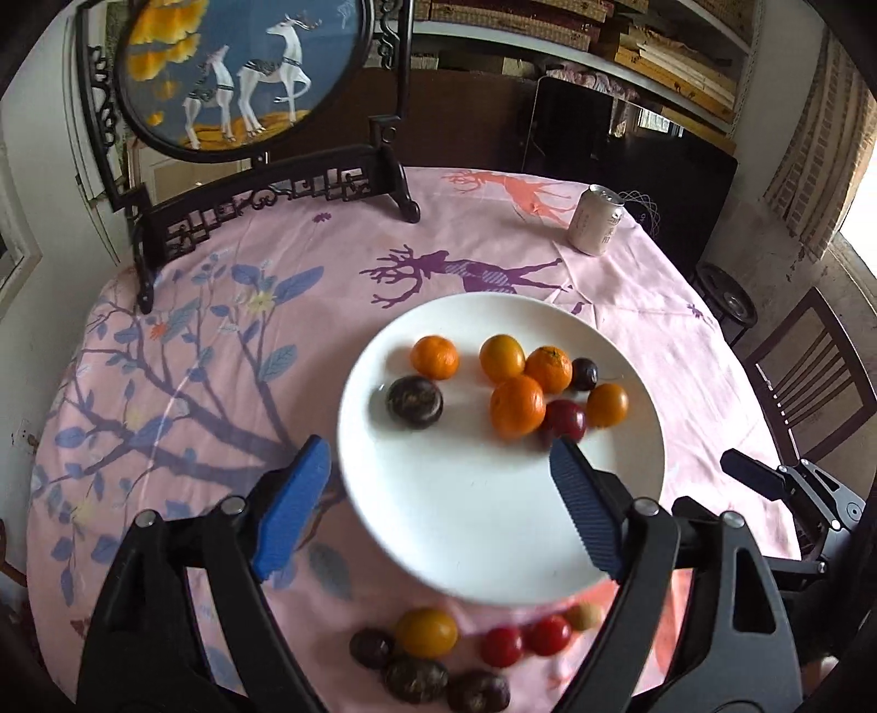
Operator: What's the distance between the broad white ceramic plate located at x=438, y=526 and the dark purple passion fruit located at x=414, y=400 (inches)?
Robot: 3.5
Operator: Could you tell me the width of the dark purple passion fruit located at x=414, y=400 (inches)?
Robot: 1.7
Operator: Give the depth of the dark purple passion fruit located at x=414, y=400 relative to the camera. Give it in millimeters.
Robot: 235
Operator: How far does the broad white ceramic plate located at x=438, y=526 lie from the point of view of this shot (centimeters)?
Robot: 20.1
